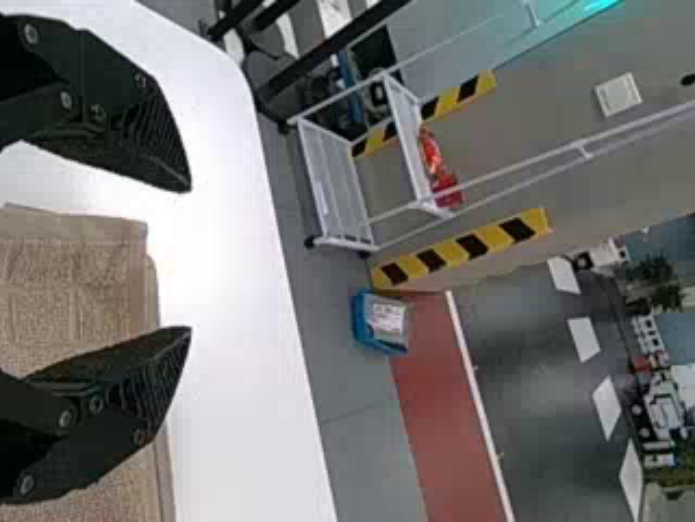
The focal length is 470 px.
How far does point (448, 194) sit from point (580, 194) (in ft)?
1.55

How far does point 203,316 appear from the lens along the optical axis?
1.068ft

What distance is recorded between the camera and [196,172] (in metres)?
0.36

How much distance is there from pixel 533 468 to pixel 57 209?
11.515 feet

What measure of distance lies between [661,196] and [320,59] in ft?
4.56

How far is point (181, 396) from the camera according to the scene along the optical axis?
0.958 feet

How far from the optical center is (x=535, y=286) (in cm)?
500.1

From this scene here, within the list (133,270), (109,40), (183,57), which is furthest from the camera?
(183,57)

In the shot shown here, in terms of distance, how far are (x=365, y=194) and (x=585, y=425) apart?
400.5 cm

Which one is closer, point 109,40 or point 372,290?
point 109,40

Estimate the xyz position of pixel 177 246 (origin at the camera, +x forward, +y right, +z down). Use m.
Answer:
(0.327, -0.118, -0.010)

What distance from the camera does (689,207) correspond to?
199.6 centimetres

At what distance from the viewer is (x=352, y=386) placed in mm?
1805

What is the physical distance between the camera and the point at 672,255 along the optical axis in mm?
11227

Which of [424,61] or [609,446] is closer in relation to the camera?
[424,61]

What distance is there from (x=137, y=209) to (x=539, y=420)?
152.72 inches

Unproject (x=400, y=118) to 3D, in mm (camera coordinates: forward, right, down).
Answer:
(1776, 202, -539)

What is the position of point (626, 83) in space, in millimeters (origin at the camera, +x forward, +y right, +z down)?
(1609, 975, -619)

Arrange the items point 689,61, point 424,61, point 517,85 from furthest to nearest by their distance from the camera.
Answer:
point 424,61 → point 517,85 → point 689,61

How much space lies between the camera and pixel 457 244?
1938 mm

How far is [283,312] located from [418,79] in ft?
6.42

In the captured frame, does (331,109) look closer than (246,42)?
No

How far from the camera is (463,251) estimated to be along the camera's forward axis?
1.93 metres
